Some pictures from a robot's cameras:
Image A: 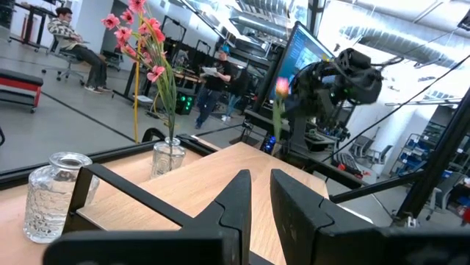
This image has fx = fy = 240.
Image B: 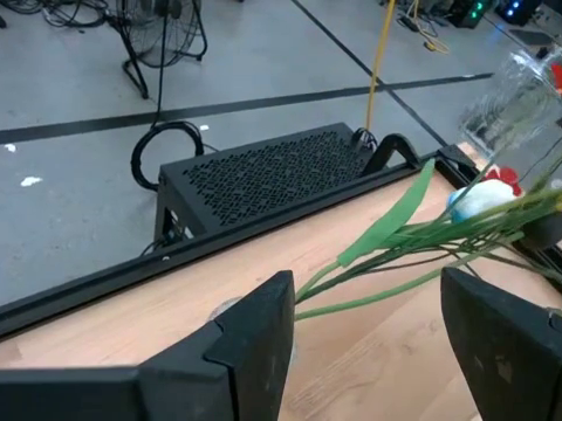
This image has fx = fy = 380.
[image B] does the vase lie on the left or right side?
Right
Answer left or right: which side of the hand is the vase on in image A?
Left
